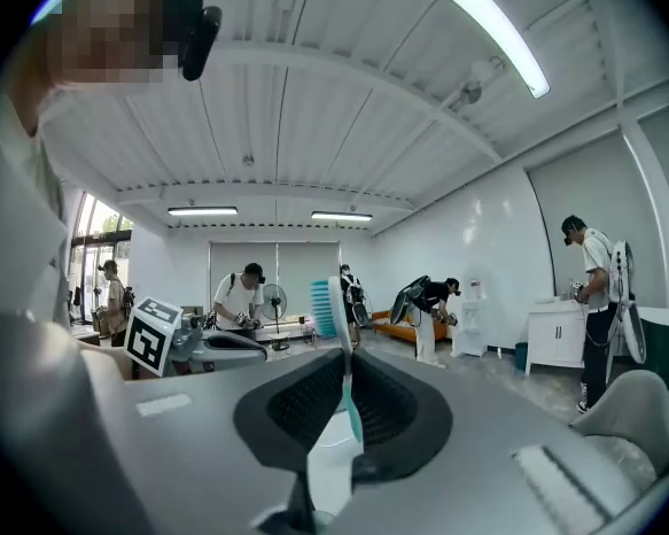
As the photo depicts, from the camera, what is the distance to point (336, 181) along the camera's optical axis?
8.063ft

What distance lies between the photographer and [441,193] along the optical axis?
2.470 metres

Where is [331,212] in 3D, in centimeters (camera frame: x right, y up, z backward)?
(-6.4, 90.2, -278.9)

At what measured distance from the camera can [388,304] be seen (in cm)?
433.1

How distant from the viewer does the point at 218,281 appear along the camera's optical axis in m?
3.804

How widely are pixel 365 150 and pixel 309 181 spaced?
0.970 metres

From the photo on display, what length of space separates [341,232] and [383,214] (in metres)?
1.323

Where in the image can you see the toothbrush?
(347, 392)

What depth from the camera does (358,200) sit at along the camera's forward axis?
108.34 inches

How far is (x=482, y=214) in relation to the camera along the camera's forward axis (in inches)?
77.44

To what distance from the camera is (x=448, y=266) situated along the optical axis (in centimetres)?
263.7

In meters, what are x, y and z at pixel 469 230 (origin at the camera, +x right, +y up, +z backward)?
(2.088, 0.576, -2.197)

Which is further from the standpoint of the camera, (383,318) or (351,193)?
(383,318)

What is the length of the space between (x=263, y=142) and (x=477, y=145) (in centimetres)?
235.2

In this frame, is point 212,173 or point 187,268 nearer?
point 212,173

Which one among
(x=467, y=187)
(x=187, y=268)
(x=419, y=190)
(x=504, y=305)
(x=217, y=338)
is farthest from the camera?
(x=187, y=268)

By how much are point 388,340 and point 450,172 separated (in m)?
3.271

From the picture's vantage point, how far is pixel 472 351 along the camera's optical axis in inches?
77.09
